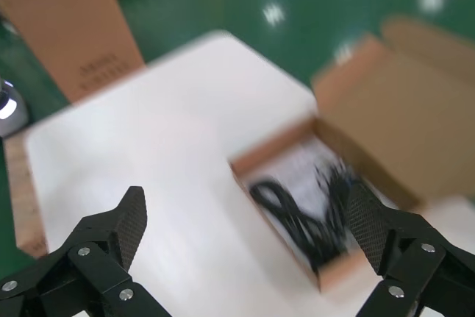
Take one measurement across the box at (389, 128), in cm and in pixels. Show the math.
Physical span ~ 25.9 cm
Endpoints: (378, 189), (409, 20)
Apparent span = sqrt((409 - 378)**2 + (189 - 20)**2) = 172 px
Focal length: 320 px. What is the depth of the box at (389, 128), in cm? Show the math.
Depth = focal length * physical span / apparent span = 320 * 25.9 / 172 = 48.2 cm
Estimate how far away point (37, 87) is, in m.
2.546
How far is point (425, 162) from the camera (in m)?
0.417
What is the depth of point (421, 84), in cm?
46.2
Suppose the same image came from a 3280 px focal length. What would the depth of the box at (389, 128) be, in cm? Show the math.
Depth = focal length * physical span / apparent span = 3280 * 25.9 / 172 = 493.9 cm
